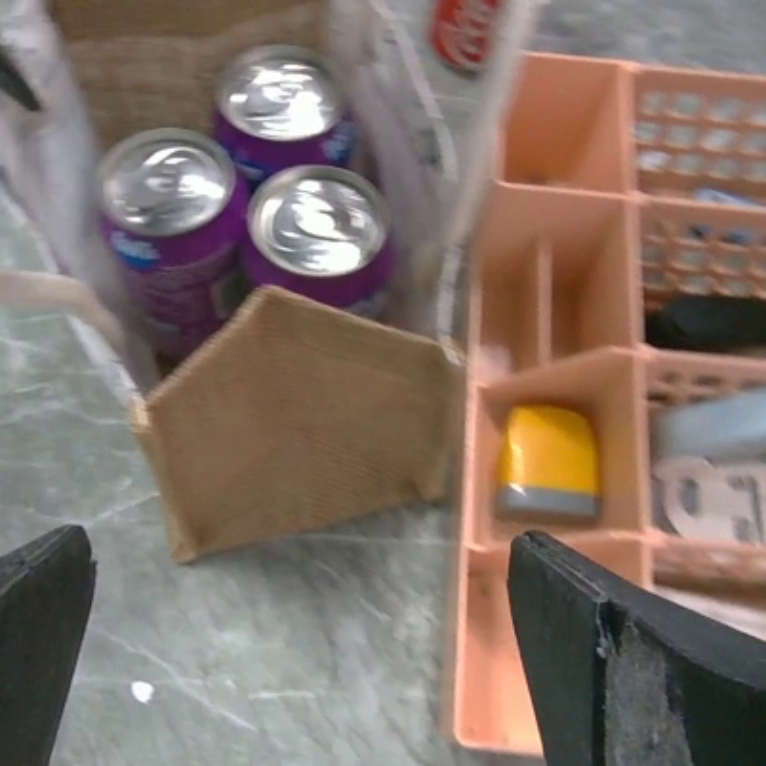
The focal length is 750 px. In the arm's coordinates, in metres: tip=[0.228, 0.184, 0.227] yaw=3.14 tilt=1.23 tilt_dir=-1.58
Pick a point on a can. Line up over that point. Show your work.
Can: pixel (172, 189)
Spot straight below the gripper: (318, 646)
Error right in the picture ≈ -0.060 m
Error up in the picture ≈ 0.170 m
Picture right, in the arm's axes = (cos(yaw), sin(yaw)) = (cos(3.14), sin(3.14)) = (-1.000, 0.002)
Picture up, in the arm's axes = (-sin(yaw), cos(yaw)) = (-0.002, -1.000)
Move = error right * picture right + error up * picture up = -0.060 * (-1.000, 0.002) + 0.170 * (-0.002, -1.000) = (0.060, -0.170) m
Goal = tip + move = (0.228, 0.184) + (0.060, -0.170) = (0.288, 0.014) m
Length of the move = sqrt(0.060^2 + (-0.170)^2) = 0.180 m
Lined up already (within 0.02 m)? 0.180 >= 0.02, so no
